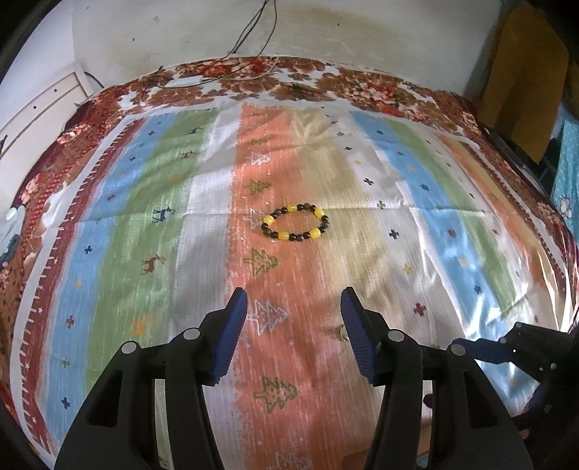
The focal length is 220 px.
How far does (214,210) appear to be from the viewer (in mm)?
301

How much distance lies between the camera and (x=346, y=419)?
0.161 metres

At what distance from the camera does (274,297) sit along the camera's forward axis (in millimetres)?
238

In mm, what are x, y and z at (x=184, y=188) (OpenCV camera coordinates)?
(-175, -81, 319)

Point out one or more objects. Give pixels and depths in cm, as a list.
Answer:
- striped bedspread (152, 224): 27.2 cm

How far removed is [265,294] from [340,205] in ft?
0.578

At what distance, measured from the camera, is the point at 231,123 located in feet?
1.489

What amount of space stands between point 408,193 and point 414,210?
0.141ft

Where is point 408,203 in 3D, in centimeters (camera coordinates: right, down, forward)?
(20.3, -6.4, 35.4)

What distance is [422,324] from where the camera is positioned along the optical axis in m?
0.230

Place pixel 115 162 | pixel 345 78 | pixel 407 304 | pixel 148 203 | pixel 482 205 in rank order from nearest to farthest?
1. pixel 407 304
2. pixel 148 203
3. pixel 115 162
4. pixel 482 205
5. pixel 345 78

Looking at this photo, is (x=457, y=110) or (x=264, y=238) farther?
(x=457, y=110)

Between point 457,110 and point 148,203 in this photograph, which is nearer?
point 148,203

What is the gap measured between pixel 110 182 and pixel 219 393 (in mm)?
417

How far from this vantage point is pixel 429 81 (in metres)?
0.785

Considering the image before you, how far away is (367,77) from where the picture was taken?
734 mm

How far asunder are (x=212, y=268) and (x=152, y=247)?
3.68 inches

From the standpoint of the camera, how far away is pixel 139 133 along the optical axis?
1.392 feet
